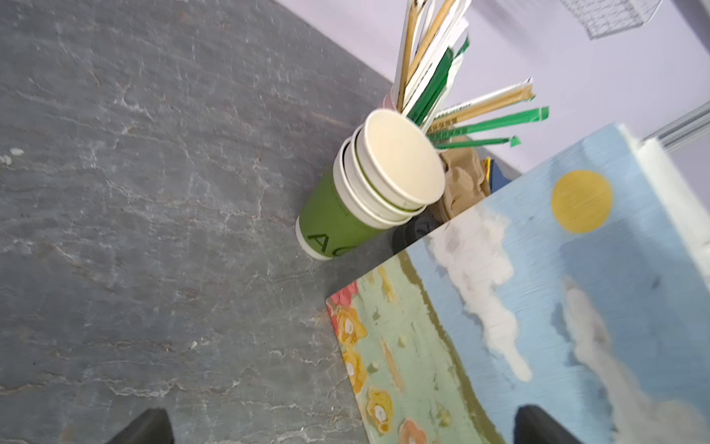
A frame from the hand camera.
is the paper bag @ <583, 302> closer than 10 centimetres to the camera No
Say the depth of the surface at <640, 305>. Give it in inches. 6.7 inches
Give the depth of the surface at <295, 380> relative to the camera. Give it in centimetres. 30.1 centimetres
